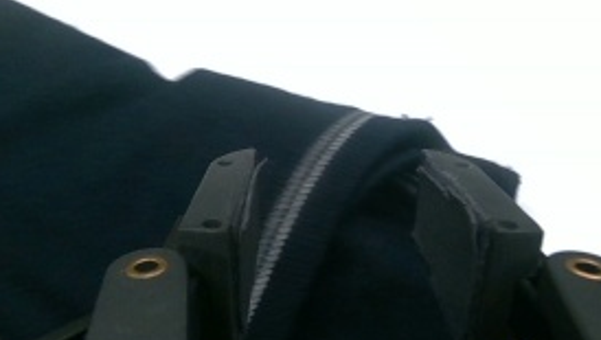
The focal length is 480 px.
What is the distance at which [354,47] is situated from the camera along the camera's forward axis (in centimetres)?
28.1

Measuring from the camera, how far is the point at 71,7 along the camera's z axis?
0.993 feet

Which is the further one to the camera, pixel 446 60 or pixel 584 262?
pixel 446 60

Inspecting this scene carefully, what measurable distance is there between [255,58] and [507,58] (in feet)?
0.483

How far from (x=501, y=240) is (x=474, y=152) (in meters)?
0.158

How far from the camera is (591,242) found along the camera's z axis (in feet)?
0.623

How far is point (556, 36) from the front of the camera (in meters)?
0.297

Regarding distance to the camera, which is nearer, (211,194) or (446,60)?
(211,194)

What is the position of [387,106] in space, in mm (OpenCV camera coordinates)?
(44, -33, 245)

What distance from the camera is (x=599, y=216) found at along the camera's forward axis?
19.9cm

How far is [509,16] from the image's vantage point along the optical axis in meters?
0.313

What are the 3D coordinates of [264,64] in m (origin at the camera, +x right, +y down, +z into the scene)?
(-0.020, -0.059, 0.267)

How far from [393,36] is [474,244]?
23.5 cm

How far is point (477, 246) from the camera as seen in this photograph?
7.7 cm

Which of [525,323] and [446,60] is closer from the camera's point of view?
[525,323]

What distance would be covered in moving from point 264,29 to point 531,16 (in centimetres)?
17.6

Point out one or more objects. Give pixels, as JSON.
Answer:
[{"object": "cloth", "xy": [1, 110]}]

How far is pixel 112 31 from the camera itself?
0.935 ft
